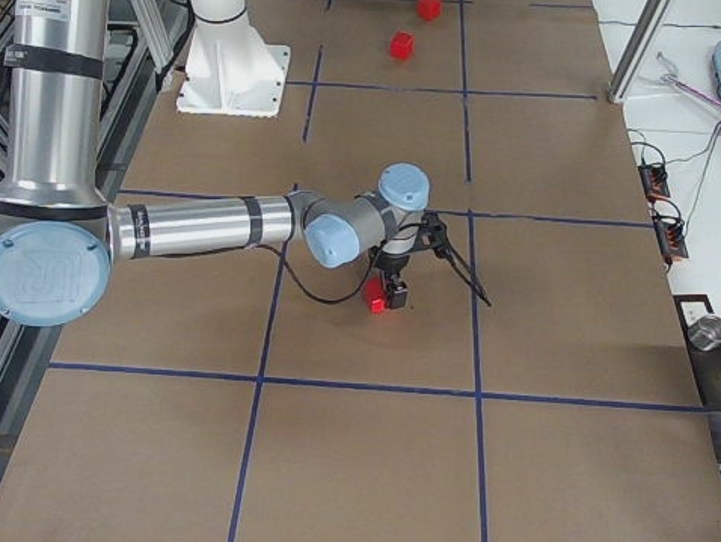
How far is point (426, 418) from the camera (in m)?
0.98
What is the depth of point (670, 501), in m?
0.91
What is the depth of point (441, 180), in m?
1.30
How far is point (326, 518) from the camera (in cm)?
89.2
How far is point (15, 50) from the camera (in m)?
0.56
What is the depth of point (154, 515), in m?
0.90
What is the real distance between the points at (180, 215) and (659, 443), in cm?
87.7
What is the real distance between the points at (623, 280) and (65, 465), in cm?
109.6
